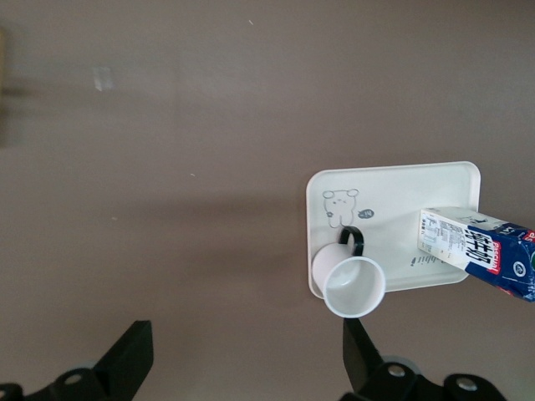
In which direction and by how much should the end effector translate sideways to align with the tray at (378, 200) in centimeters? Format: JSON Positive means left.
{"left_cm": -18.9}
Is the cup at (349, 280) left or right of the robot hand? Format: JSON
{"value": "right"}
What's the along-axis gap between the gripper tips and the tray at (378, 200) in centimeters? Format: JSON
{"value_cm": 37.7}
As seen by the hand camera, should the hand move up or down to line up on the tray at (378, 200)? Format: JSON
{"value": "up"}
